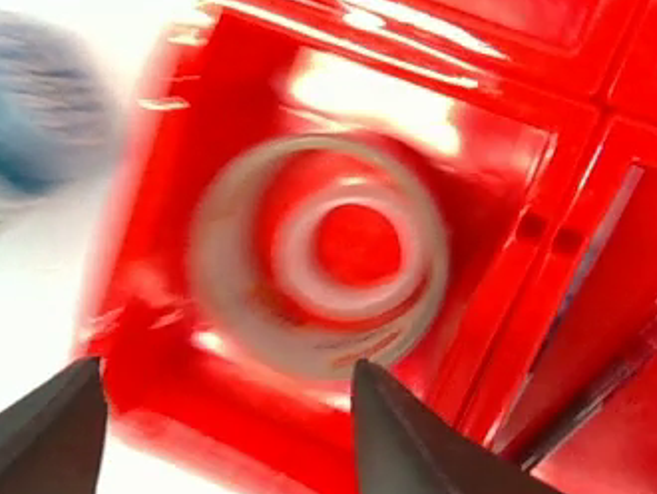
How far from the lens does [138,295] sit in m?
0.262

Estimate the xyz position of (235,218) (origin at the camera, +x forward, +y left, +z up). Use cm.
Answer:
(28.3, 3.4, 1.0)

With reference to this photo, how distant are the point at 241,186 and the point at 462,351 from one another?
0.095 meters

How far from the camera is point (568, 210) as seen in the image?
21.2cm

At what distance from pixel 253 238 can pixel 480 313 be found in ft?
0.348

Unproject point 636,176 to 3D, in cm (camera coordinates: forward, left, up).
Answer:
(27.4, -10.3, 2.4)

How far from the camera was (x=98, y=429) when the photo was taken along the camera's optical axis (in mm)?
140

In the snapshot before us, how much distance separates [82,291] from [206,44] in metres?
0.150

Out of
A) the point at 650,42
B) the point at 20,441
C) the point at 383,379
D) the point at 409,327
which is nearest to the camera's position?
the point at 20,441

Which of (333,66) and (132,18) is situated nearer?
(333,66)

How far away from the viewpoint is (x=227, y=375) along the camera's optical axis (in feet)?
1.046

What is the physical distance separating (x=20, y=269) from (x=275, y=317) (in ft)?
0.404

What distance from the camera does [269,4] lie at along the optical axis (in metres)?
0.217

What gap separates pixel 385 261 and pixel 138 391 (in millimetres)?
107

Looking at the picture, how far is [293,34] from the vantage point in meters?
0.219

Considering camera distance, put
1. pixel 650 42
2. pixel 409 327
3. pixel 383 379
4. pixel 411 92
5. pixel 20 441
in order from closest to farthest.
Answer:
pixel 20 441, pixel 383 379, pixel 650 42, pixel 409 327, pixel 411 92

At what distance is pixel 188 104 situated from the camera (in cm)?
23.1

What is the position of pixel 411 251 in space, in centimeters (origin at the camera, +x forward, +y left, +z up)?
(28.9, -2.9, -0.2)

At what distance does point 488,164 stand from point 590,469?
0.120m

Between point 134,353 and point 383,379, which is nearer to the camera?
point 383,379

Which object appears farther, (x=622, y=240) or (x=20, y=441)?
(x=622, y=240)

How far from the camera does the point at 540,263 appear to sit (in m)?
0.216

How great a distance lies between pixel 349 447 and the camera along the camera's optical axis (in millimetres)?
313
